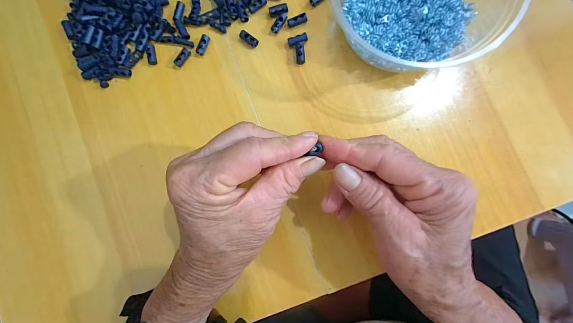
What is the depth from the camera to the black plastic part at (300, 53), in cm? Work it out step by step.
Edges: (299, 42), (301, 64)
True span across the line of sight ≈ 2.1 cm
Span in pixels = sqrt((301 - 299)^2 + (64 - 42)^2) = 22 px
Focal length ≈ 250 px
Depth = focal length * true span / span in pixels = 250 * 2.1 / 22 = 23.9 cm
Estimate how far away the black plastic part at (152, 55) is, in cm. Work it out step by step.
Edges: (149, 43), (153, 65)
True span across the line of sight ≈ 2.2 cm
Span in pixels = sqrt((153 - 149)^2 + (65 - 43)^2) = 22 px
Depth = focal length * true span / span in pixels = 250 * 2.2 / 22 = 25.0 cm
